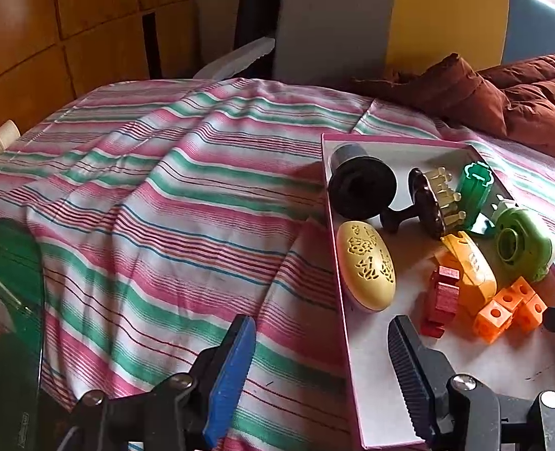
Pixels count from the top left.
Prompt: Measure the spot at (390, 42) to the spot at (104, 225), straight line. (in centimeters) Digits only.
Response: 95.5

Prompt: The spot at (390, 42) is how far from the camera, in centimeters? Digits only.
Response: 82.8

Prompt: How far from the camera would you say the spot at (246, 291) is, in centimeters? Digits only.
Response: 22.8

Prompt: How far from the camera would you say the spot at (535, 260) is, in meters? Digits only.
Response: 0.179

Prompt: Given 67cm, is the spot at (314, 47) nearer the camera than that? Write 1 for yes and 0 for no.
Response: 0

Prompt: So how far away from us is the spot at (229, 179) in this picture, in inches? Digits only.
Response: 13.2

